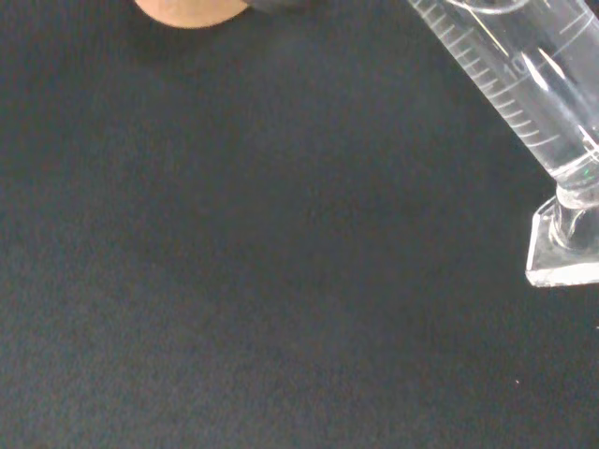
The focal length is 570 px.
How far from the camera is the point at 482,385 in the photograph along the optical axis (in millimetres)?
223

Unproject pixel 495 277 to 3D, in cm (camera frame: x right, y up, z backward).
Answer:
(7.7, -2.1, -23.0)

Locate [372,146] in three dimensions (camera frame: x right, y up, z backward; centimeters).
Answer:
(3.0, 3.5, -25.0)

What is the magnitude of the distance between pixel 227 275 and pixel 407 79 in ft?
0.383

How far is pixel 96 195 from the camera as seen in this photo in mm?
268

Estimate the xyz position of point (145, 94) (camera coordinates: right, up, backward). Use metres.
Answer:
(-0.075, 0.063, -0.275)

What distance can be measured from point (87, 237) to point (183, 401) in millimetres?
88

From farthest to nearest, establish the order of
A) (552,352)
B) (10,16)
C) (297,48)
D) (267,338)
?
(10,16) > (297,48) > (267,338) > (552,352)

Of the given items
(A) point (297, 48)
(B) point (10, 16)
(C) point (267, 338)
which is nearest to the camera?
(C) point (267, 338)

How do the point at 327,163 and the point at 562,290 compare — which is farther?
the point at 327,163

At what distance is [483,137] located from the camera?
0.792 ft

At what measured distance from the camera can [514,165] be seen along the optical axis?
237 millimetres

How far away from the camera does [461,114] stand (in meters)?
0.245

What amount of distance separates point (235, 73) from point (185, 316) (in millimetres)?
115

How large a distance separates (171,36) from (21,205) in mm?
108

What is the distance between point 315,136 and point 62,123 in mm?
125

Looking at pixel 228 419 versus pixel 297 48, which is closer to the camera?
pixel 228 419

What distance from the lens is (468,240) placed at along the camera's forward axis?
23.4 centimetres

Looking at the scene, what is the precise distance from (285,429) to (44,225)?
146 millimetres

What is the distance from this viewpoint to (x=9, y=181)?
0.278 m

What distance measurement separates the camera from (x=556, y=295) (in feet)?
0.735

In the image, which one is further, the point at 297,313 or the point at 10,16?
the point at 10,16

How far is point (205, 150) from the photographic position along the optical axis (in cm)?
26.3
